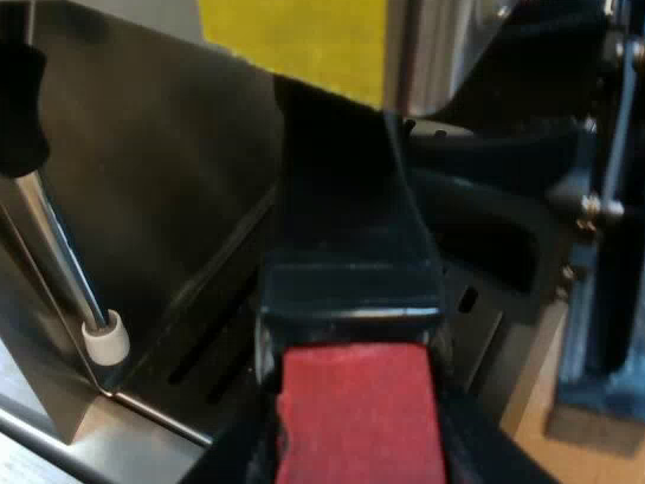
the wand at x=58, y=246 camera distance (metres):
0.19
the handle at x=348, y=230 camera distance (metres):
0.10
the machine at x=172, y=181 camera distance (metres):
0.24
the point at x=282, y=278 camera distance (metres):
0.09
